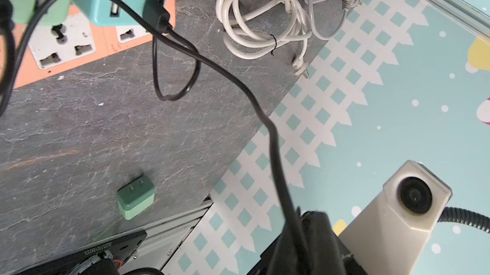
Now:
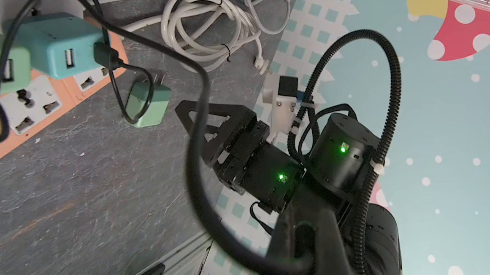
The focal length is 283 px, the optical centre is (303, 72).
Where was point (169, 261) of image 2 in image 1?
[151, 230]
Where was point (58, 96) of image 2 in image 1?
[93, 40]
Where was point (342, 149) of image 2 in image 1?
moved
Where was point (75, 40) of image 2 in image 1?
out of view
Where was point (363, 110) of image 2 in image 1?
[389, 147]
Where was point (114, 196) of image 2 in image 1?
[119, 155]
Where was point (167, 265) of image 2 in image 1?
[149, 234]
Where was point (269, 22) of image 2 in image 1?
[319, 25]
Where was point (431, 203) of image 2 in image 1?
[435, 274]
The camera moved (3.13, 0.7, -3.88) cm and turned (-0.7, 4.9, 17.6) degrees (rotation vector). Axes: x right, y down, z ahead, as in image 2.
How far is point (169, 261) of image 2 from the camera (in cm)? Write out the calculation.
In image 1: (151, 230)
Lens distortion: small, but non-square pixels can throw off triangulation
Estimated depth ~ 55.7 cm
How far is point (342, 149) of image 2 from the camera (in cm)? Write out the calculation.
In image 1: it moved, so can't triangulate
Estimated depth ~ 27.0 cm
